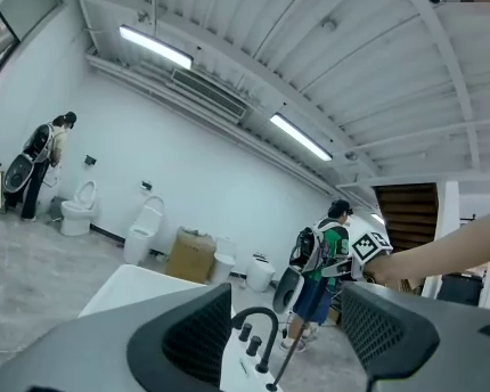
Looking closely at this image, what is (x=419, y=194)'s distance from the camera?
216.1 centimetres

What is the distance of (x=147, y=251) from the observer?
2521 millimetres

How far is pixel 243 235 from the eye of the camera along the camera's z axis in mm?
3458

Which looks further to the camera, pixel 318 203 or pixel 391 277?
pixel 318 203

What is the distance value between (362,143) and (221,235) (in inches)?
118.69

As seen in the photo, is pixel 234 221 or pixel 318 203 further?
pixel 318 203

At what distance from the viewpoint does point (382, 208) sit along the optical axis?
9.909 ft

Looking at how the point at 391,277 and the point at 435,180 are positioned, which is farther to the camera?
the point at 435,180

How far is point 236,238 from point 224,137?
6.596ft

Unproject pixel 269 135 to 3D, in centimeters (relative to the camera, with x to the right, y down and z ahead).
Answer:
(46.9, -126.3, 343.0)

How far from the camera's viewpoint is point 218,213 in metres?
3.329

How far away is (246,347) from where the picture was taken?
63.5 cm

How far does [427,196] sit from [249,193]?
3.522m

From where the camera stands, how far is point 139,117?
2929mm

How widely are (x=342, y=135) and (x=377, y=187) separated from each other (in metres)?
1.655

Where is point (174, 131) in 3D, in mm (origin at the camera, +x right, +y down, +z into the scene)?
(-1325, -1177, 3129)

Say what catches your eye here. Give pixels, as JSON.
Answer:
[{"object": "faucet", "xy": [269, 329]}]

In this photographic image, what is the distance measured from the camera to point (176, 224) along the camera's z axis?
3.083 metres
